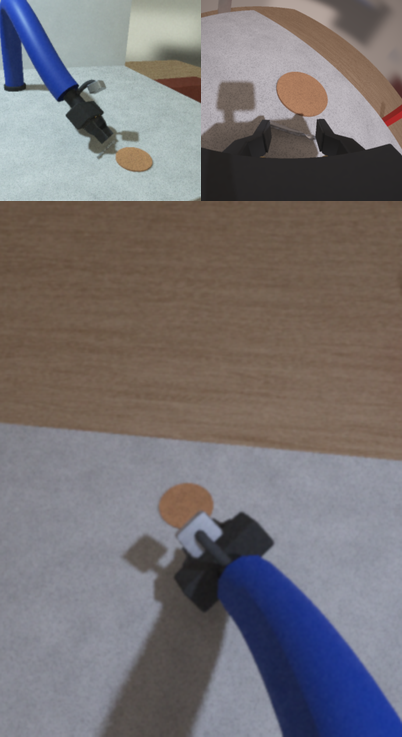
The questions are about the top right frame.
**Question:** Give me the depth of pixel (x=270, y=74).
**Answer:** 18.6 cm.

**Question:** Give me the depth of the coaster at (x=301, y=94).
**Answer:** 18.1 cm.

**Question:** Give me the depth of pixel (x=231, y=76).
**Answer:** 15.4 cm.

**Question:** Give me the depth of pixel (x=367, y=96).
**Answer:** 201.7 cm.

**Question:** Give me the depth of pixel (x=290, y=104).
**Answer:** 16.2 cm.

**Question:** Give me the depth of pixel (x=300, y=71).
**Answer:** 21.9 cm.

